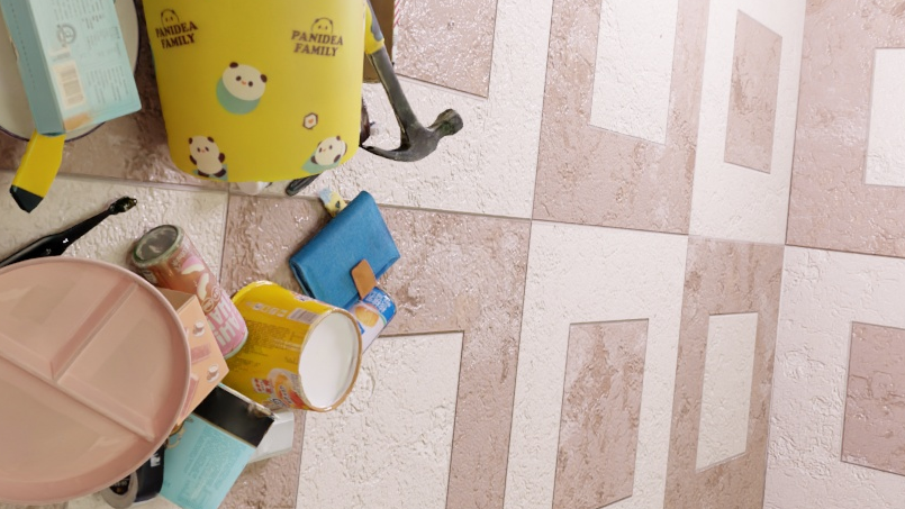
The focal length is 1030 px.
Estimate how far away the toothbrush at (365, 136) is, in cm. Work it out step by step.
Opposite edges: (288, 196), (376, 127)
Real size across the view ~ 13.1 cm
Size in pixels = sqrt((376 - 288)**2 + (196 - 127)**2) = 112 px
Depth = focal length * real size / size in pixels = 1030 * 13.1 / 112 = 120.5 cm
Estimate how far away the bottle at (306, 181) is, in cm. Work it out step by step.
Opposite edges: (237, 190), (365, 103)
Real size across the view ~ 17.1 cm
Size in pixels = sqrt((365 - 237)**2 + (190 - 103)**2) = 155 px
Depth = focal length * real size / size in pixels = 1030 * 17.1 / 155 = 113.6 cm
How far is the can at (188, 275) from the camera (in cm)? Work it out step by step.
Opposite edges: (142, 234), (246, 338)
Real size across the view ~ 14.5 cm
Size in pixels = sqrt((246 - 142)**2 + (338 - 234)**2) = 147 px
Depth = focal length * real size / size in pixels = 1030 * 14.5 / 147 = 101.6 cm
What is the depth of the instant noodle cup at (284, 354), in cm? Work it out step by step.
Opposite edges: (227, 359), (361, 358)
Real size across the view ~ 14.3 cm
Size in pixels = sqrt((361 - 227)**2 + (359 - 358)**2) = 134 px
Depth = focal length * real size / size in pixels = 1030 * 14.3 / 134 = 109.9 cm
